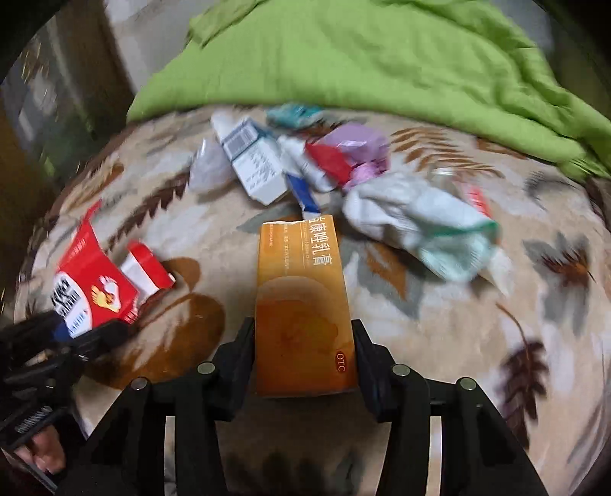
Query: Please give distance of the purple packet near x=354, y=140 from the teal packet near x=294, y=114. In cm, please.
Result: 16.8 cm
Query: Please give distance of the orange medicine box near x=301, y=305 from the red wrapper near x=328, y=160. In cm, please.
Result: 13.1 cm
Query: Please give distance of the white-mint cloth near x=420, y=221 from the surface at x=256, y=155. In cm, please.
Result: 13.3 cm
Query: Please give distance of the surface at x=422, y=410 from the surface at x=201, y=327. In cm, please.
Result: 13.5 cm
Query: Please give distance of the surface at x=217, y=295 from the surface at x=333, y=402. In cm, please.
Result: 10.3 cm
Query: Please give distance of the surface at x=355, y=213 from the surface at x=370, y=445. In cm, please.
Result: 13.7 cm
